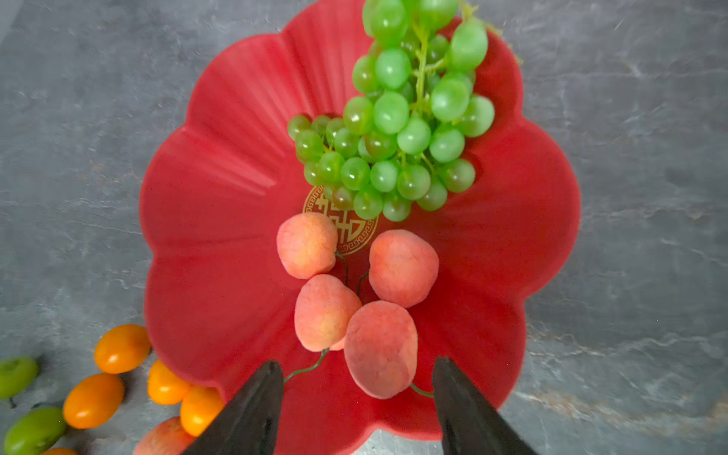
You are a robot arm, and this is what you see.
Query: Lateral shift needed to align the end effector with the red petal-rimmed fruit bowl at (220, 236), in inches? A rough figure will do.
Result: left 4 in
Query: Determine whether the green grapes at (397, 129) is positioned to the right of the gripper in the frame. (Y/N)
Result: Y
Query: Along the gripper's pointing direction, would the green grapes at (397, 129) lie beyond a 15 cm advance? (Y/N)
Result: N
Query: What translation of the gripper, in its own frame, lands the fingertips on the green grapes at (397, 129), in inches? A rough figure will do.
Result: right 1 in, up 3 in, forward 3 in
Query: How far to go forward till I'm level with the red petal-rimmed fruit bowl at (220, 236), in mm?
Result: 104 mm
